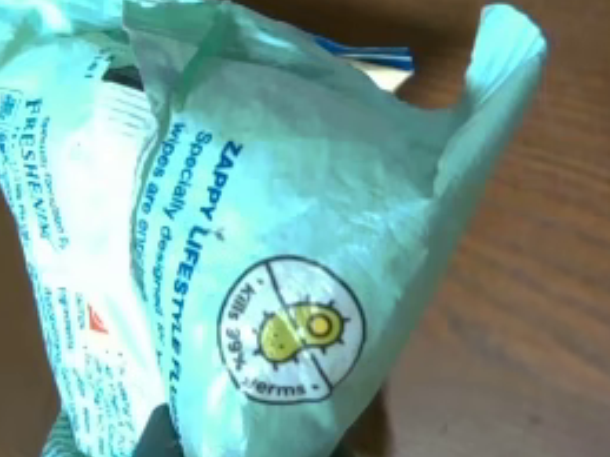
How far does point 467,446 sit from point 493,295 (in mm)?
65

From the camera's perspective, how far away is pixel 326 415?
6.8cm

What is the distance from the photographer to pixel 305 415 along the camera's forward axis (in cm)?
6.8

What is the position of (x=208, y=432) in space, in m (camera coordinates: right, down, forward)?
(-0.009, 0.019, 0.071)

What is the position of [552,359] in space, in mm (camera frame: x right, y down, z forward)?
(101, 54, 335)

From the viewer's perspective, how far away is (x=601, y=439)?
12.71 inches

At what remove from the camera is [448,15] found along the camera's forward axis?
0.380 metres

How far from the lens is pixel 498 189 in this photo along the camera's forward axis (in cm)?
35.6

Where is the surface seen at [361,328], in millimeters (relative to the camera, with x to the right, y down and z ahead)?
(4, 8, 65)

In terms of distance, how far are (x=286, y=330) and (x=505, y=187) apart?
30.4cm

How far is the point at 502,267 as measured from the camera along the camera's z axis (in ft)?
1.146

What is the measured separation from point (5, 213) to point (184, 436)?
449 millimetres

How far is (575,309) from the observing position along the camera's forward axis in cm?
33.4

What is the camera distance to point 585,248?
33.7 centimetres

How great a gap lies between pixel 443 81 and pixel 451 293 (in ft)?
0.333

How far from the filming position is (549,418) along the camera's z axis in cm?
33.2
